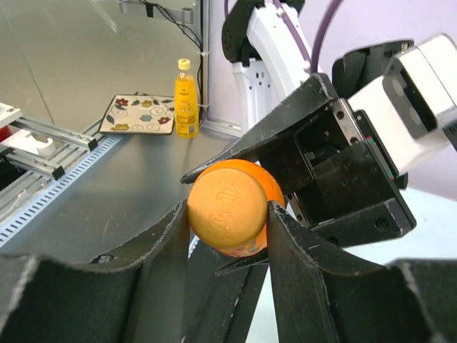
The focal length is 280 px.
### Find a yellow bottle. Give the pixel, then the depth in inches. Write 'none' for anything that's not in the picture.
(x=185, y=100), 29 inches

### Where in the image do you see any cap, and how far from the camera (in inches)? Write 'none' for anything that's not in the picture.
(x=227, y=203), 5 inches

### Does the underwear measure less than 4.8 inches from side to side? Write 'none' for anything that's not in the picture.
none

### Find a floral tray and give the pixel. Write 'none' for anything that's not in the picture.
(x=138, y=115)

